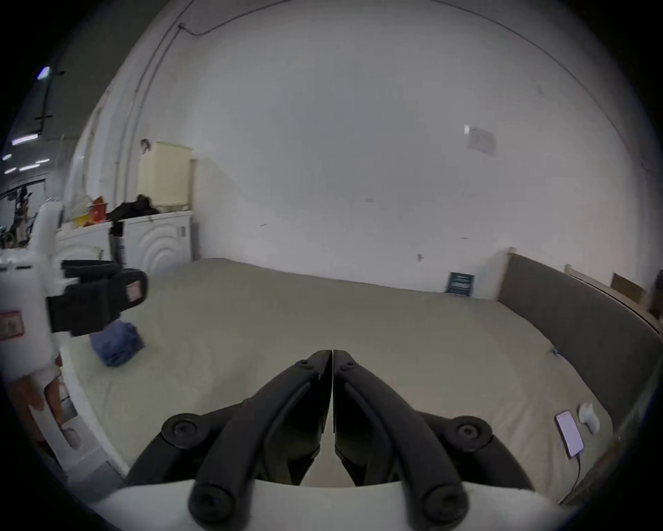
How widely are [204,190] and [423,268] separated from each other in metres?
1.58

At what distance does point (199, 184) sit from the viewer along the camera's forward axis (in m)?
1.18

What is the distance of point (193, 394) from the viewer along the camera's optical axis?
291 millimetres

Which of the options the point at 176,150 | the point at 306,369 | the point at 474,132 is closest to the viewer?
the point at 306,369

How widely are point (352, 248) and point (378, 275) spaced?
221 millimetres

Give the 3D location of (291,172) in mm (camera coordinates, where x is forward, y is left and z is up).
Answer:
(1066, 238, 552)

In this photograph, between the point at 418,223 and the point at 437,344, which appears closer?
the point at 437,344

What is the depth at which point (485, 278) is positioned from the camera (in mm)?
1016

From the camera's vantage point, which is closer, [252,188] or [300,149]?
[300,149]

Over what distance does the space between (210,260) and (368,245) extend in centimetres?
107.6

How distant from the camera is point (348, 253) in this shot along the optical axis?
1127mm

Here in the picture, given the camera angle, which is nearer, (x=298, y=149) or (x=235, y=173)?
(x=298, y=149)

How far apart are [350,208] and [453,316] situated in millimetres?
766

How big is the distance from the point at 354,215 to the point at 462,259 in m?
0.71

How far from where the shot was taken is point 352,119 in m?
0.93

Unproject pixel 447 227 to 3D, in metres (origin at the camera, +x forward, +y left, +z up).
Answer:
(0.996, -0.669, 0.222)

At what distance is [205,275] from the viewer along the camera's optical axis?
0.94 m

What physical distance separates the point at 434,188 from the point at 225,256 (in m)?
1.42

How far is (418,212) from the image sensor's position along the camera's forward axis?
1.01 metres

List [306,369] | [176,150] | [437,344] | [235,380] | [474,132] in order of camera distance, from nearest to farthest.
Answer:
[306,369] < [235,380] < [437,344] < [474,132] < [176,150]

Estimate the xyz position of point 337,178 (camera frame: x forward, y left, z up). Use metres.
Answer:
(1.034, -0.036, 0.491)

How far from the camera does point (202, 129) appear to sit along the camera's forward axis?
1068 mm

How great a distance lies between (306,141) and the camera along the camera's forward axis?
1.01 m
